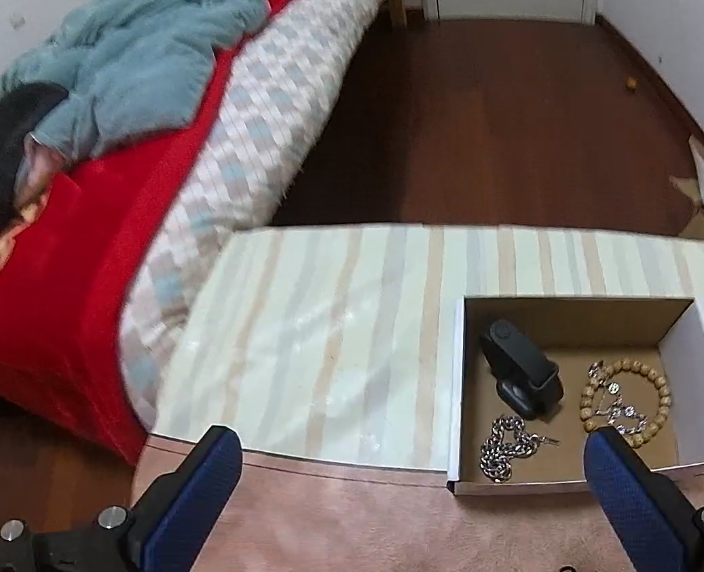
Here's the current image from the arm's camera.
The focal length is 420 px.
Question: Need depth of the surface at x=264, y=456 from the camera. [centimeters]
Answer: 29.4 centimeters

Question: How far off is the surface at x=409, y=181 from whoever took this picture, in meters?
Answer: 1.083 meters

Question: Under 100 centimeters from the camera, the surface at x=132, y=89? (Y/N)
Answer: Y

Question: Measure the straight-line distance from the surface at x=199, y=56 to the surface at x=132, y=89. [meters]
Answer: 0.125 meters

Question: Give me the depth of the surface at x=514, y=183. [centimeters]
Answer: 101.1 centimeters

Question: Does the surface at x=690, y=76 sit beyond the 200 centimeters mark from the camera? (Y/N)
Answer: N

